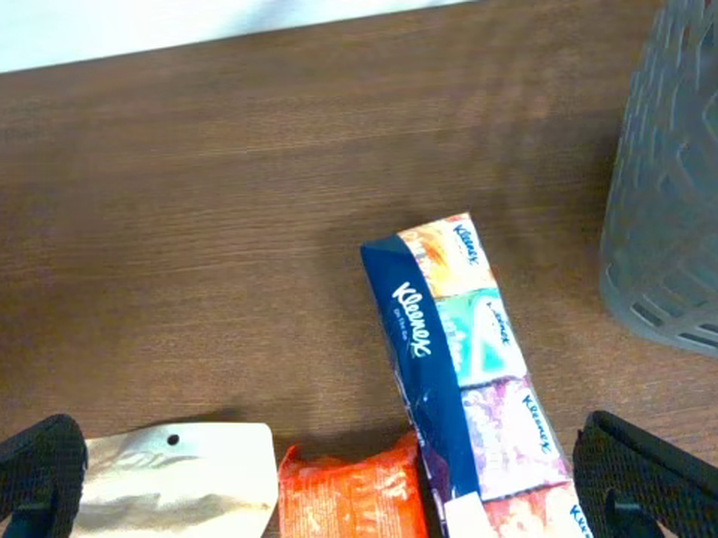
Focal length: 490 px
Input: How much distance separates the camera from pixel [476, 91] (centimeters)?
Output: 41.7 cm.
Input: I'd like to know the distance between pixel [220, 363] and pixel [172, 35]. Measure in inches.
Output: 13.3 in.
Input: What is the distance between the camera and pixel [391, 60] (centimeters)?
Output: 44.3 cm.
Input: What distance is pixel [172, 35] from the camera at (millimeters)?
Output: 474 mm.
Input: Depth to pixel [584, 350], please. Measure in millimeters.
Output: 319 mm.
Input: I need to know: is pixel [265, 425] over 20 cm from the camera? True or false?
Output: True.
